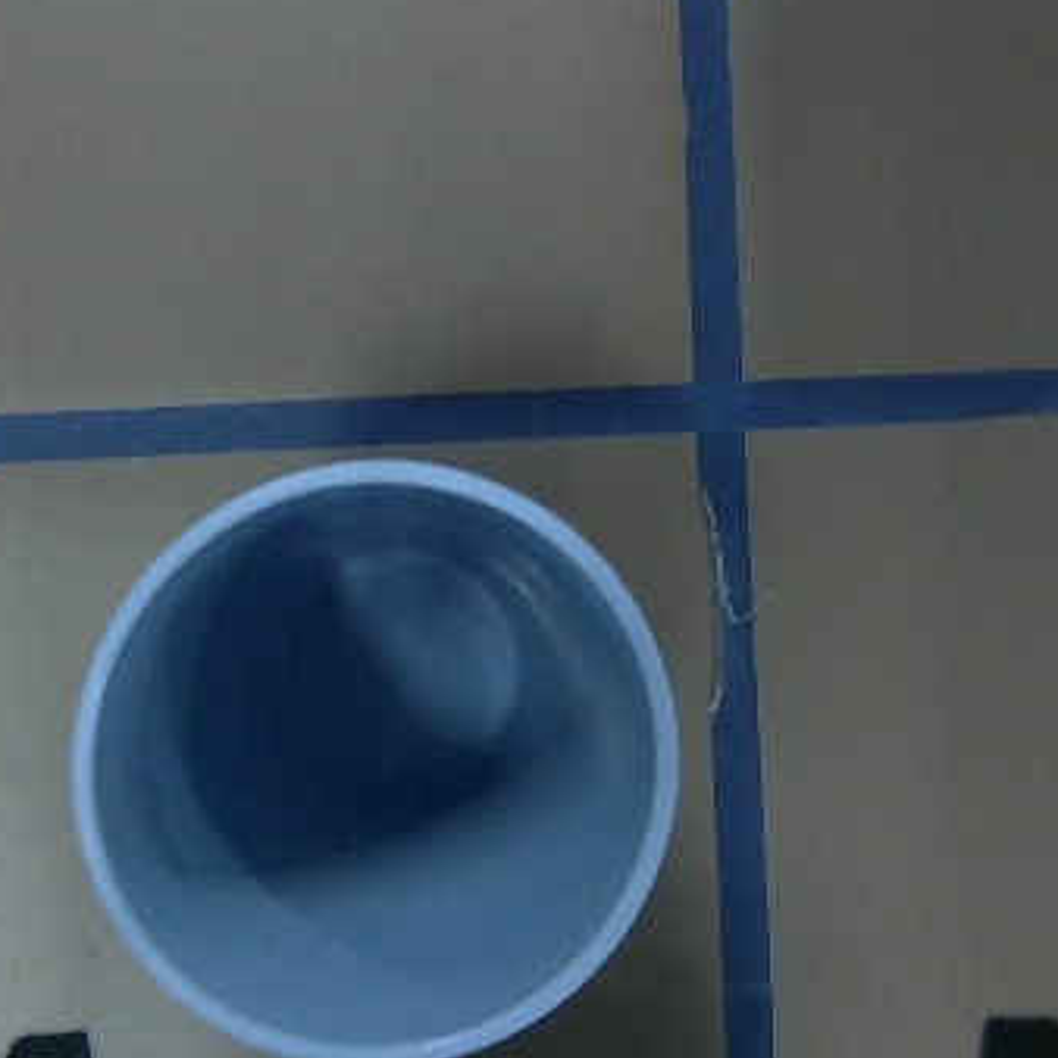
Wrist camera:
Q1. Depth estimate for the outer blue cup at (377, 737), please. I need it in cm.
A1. The outer blue cup at (377, 737) sits 29 centimeters from the camera.

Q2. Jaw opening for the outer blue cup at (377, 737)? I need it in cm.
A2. The breadth of the outer blue cup at (377, 737) is about 8 centimeters.

